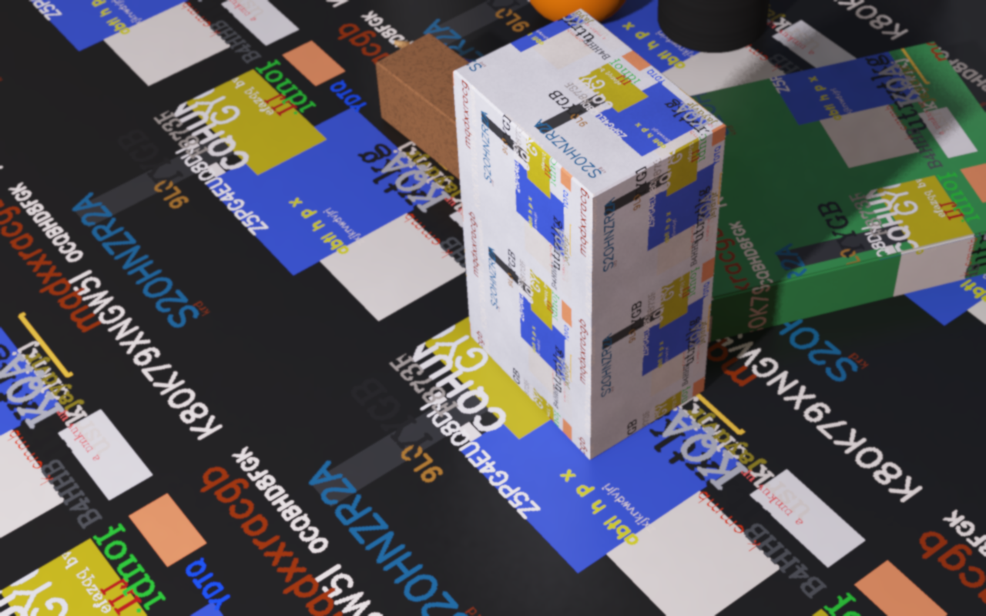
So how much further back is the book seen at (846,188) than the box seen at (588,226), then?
With the box seen at (588,226) set to zero depth, the book seen at (846,188) sits at 17.0 centimetres.
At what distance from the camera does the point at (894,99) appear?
The photo places the point at (894,99) at a depth of 87.0 centimetres.
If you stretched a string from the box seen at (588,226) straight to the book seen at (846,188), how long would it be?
The box seen at (588,226) and the book seen at (846,188) are 21.6 centimetres apart.
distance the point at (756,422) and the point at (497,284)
The point at (497,284) lies at a distance from the point at (756,422) of about 13.0 centimetres.
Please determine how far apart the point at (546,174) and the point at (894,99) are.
The point at (546,174) and the point at (894,99) are 27.3 centimetres apart.
